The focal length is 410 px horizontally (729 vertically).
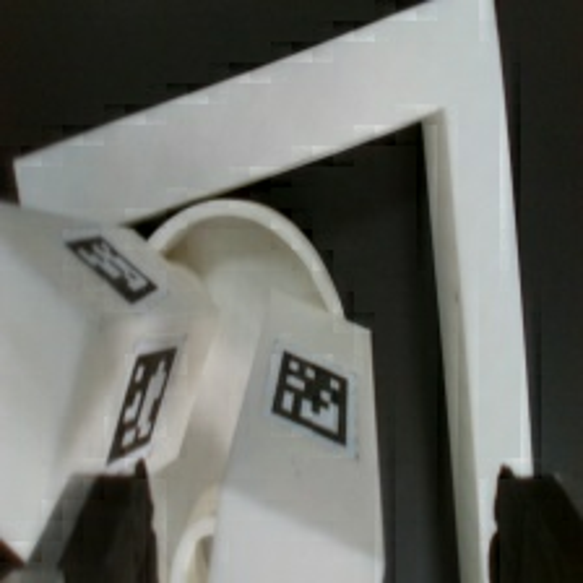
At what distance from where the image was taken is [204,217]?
5.77 inches

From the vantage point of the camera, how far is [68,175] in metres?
0.146

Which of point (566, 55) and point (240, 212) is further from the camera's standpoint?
point (566, 55)

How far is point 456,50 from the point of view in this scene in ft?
0.461

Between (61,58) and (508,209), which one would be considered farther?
(61,58)

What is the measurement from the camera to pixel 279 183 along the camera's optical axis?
0.573ft

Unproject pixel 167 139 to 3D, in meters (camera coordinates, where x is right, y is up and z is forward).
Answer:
(-0.045, 0.029, 0.145)

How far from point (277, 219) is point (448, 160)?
61mm

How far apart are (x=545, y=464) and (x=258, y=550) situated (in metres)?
0.149

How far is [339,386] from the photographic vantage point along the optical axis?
0.388ft

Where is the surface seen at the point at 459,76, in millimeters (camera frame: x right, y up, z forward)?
(56, 40, 141)

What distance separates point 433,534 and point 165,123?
0.147 meters

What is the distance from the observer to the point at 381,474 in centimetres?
18.2

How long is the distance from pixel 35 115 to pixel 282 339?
129 mm

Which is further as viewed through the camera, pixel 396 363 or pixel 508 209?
pixel 396 363

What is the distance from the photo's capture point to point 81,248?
4.41 inches

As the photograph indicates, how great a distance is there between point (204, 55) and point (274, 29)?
30mm

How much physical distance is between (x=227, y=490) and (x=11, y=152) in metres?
0.153

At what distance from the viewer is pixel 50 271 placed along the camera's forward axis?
0.305ft

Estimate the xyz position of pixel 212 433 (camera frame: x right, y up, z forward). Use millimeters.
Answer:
(-36, -35, 176)

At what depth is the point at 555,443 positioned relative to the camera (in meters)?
0.178
